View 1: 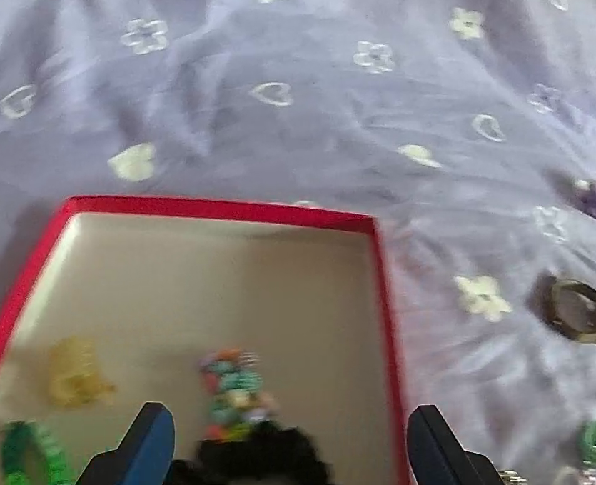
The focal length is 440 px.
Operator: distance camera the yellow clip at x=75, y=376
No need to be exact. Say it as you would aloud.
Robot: eighteen centimetres
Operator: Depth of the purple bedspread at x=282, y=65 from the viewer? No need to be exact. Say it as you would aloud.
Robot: forty-three centimetres
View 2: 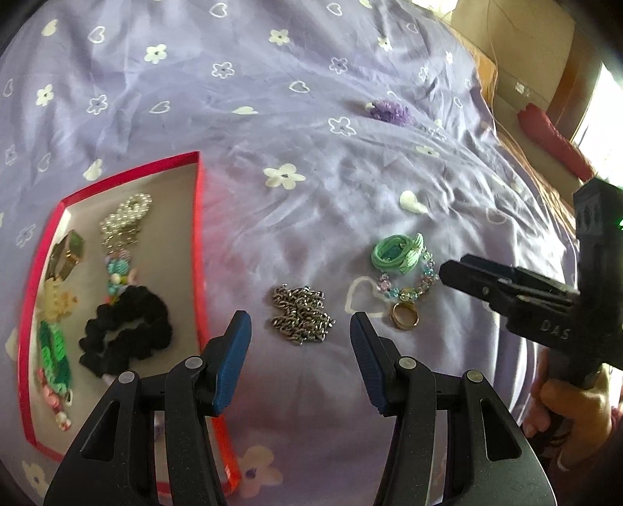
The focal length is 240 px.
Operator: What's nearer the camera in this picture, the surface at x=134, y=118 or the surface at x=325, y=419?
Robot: the surface at x=325, y=419
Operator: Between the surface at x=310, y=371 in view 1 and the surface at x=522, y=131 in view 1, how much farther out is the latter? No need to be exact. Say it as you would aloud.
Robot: twenty-five centimetres
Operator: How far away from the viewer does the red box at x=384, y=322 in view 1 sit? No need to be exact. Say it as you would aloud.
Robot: twenty-three centimetres
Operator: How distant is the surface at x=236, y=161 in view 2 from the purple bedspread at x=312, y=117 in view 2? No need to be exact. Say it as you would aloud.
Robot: fifteen centimetres
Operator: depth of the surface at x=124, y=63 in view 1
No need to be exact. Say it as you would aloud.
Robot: thirty-eight centimetres
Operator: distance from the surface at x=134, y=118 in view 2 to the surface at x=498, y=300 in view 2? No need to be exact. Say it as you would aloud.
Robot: forty-eight centimetres
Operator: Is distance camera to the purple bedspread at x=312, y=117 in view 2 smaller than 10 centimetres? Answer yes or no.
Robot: no
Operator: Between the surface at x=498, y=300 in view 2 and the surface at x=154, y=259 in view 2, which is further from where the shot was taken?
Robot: the surface at x=154, y=259 in view 2
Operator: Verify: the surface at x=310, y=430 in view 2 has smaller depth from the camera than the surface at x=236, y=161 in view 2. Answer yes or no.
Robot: yes
